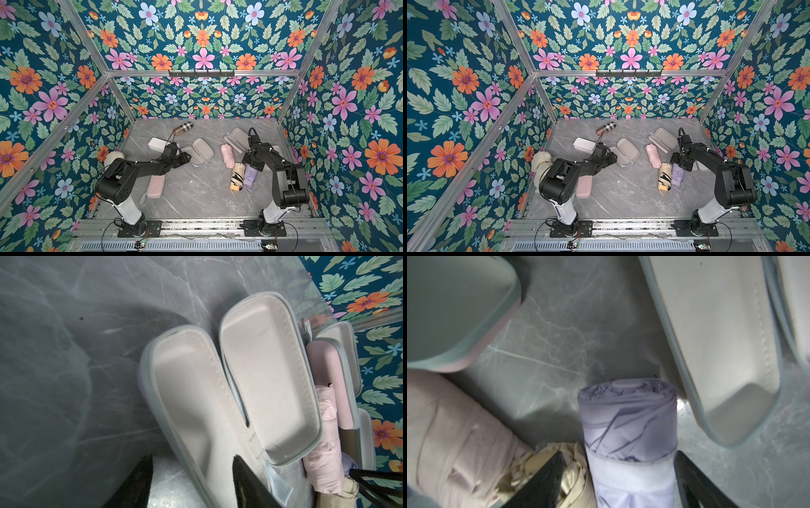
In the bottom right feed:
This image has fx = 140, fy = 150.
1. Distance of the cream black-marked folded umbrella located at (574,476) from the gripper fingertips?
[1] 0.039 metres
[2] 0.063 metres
1
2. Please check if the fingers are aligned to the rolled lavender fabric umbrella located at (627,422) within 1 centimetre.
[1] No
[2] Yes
1
